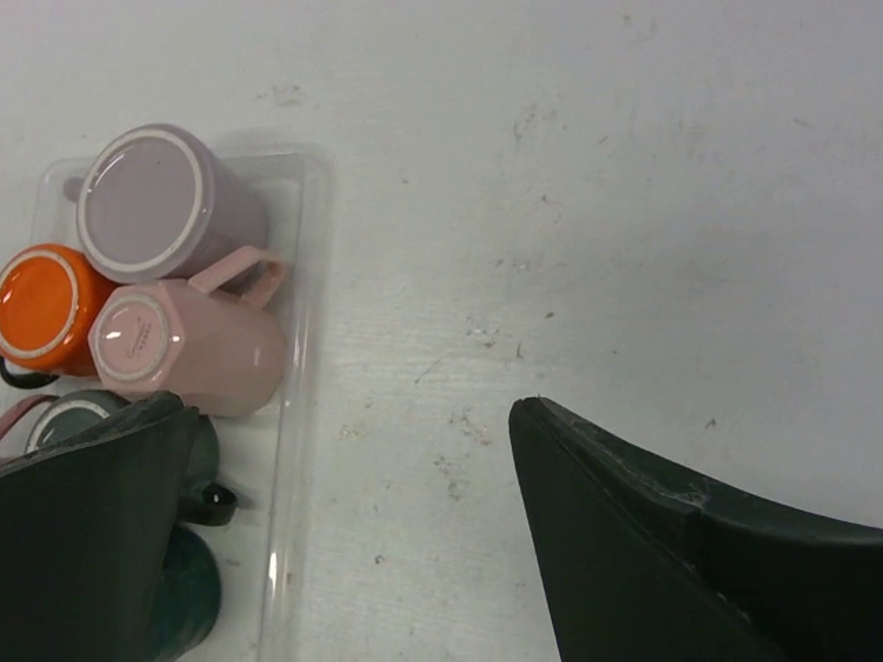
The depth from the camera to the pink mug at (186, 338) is 12.4 inches.
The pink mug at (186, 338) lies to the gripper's left.
